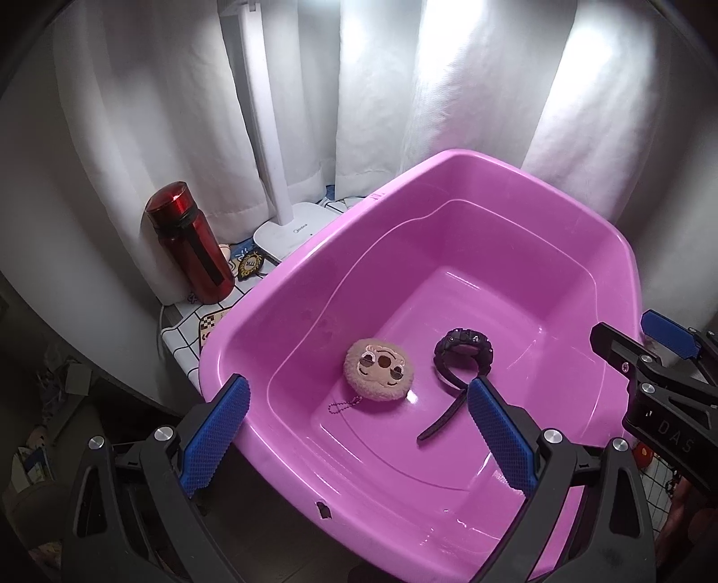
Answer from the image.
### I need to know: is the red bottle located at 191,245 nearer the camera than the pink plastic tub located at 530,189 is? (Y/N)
N

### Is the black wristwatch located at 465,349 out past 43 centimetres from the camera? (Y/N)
N

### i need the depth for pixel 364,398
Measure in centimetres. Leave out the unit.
30.0

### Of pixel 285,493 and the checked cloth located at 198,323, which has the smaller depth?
pixel 285,493

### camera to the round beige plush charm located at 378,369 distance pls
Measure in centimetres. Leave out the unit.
27.3

